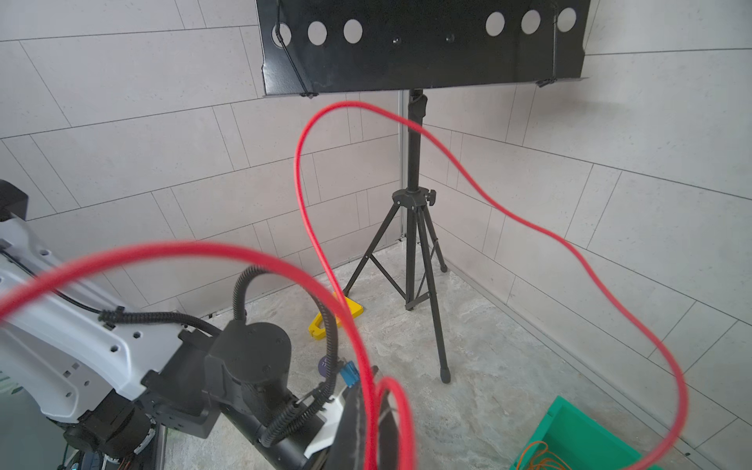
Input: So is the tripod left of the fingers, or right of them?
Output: Right
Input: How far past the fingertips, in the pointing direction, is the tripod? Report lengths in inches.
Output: 15.3 in
